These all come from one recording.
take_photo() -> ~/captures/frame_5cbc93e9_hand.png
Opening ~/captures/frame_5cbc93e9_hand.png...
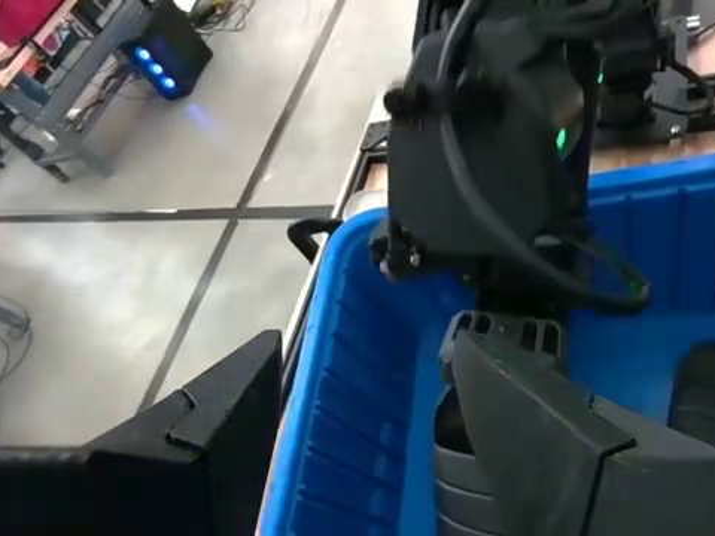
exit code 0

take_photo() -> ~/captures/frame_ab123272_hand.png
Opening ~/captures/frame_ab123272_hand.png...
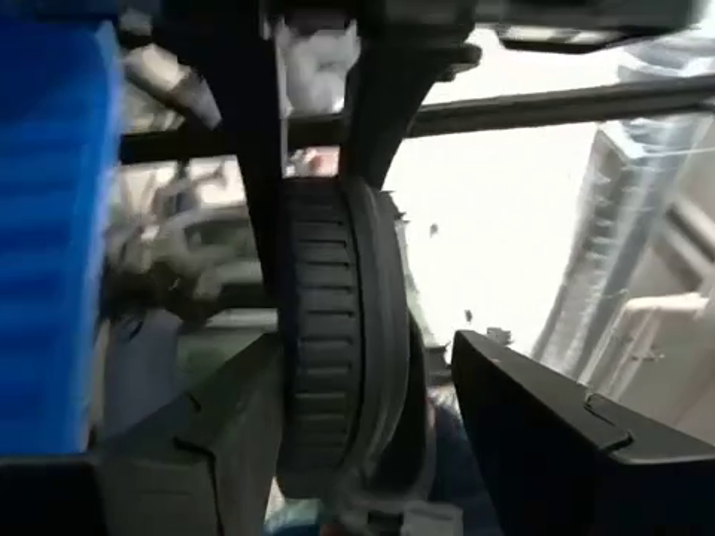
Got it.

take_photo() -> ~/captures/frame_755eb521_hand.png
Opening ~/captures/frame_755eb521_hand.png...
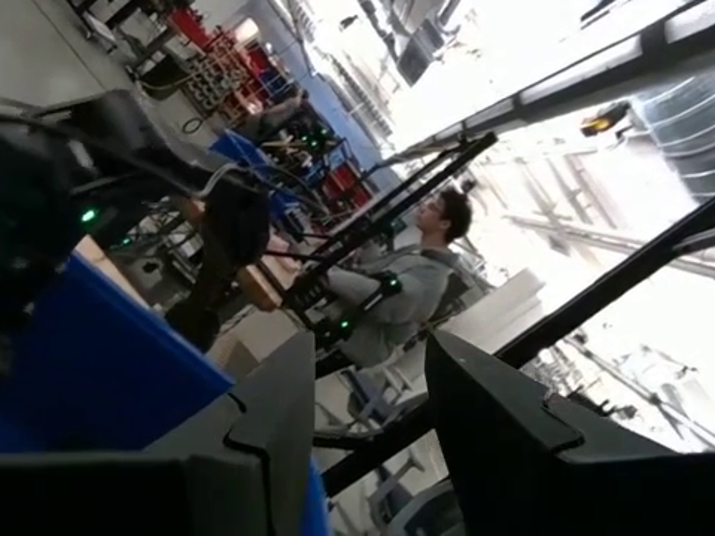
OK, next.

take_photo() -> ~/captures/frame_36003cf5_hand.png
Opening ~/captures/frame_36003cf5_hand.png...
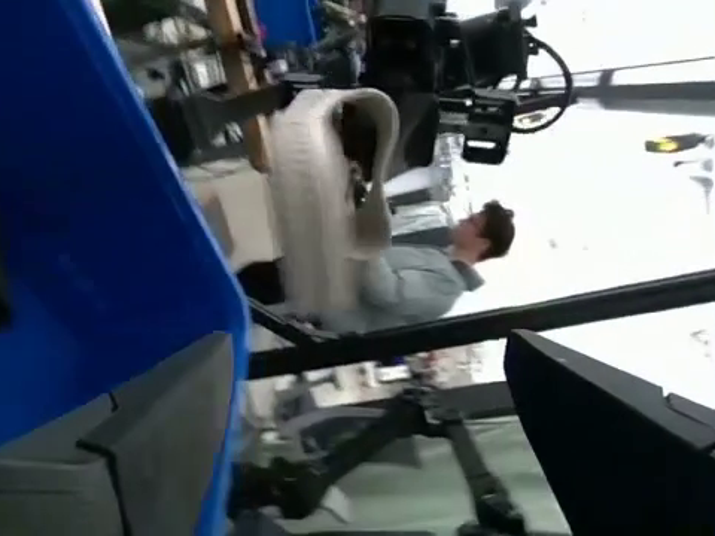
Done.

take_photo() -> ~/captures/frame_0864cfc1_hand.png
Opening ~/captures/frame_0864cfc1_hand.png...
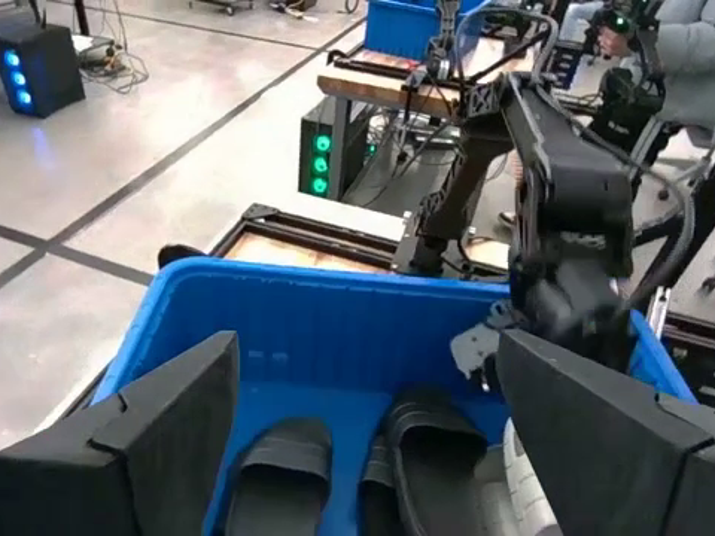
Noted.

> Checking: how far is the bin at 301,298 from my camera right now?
0.54 meters.
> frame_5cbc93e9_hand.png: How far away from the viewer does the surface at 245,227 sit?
2.27 meters.
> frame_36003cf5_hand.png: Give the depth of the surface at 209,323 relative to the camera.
0.48 meters.
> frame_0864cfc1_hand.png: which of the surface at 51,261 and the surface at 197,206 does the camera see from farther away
The surface at 197,206.
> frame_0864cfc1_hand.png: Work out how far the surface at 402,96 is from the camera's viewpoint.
1.78 meters.
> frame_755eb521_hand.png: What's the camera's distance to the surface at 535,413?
0.07 meters.
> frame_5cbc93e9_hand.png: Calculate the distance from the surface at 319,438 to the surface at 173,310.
1.98 meters.
